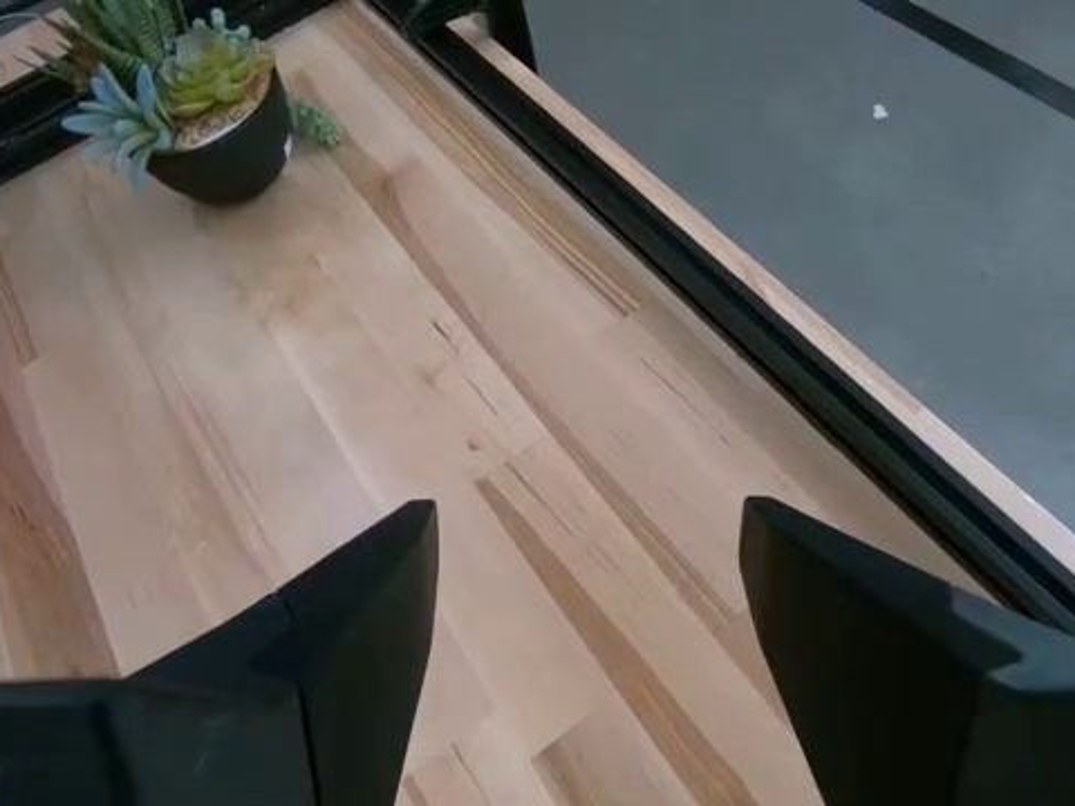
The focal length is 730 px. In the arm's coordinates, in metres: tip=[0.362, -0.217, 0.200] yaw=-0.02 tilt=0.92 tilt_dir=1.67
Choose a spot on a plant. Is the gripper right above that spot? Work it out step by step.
Plant: pixel (193, 90)
Going straight down, the gripper lands at: (643, 729)
Offset right in the picture ≈ -0.218 m
Offset up in the picture ≈ 0.318 m
Picture right, in the arm's axes = (cos(yaw), sin(yaw)) = (cos(-0.02), sin(-0.02)) = (1.000, -0.020)
Picture up, in the arm's axes = (-sin(yaw), cos(yaw)) = (0.020, 1.000)
Move = offset right × picture right + offset up × picture up = -0.218 × (1.000, -0.020) + 0.318 × (0.020, 1.000) = (-0.212, 0.322) m
New position = tip + move = (0.362, -0.217) + (-0.212, 0.322) = (0.150, 0.105) m
Length of the move = √((-0.212)² + 0.322²) = 0.386 m
Lined up (within 0.02 m)? 0.386 ≥ 0.02, so no
